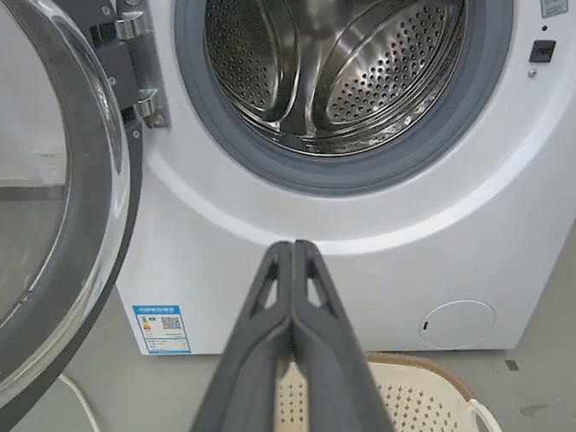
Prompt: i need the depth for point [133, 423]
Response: 0.597 m

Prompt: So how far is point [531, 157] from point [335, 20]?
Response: 0.443 m

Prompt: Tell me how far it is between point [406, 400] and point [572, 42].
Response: 0.447 m

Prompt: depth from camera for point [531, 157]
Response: 0.459 m

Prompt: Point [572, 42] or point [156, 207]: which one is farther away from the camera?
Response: point [156, 207]

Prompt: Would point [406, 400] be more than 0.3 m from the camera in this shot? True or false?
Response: true

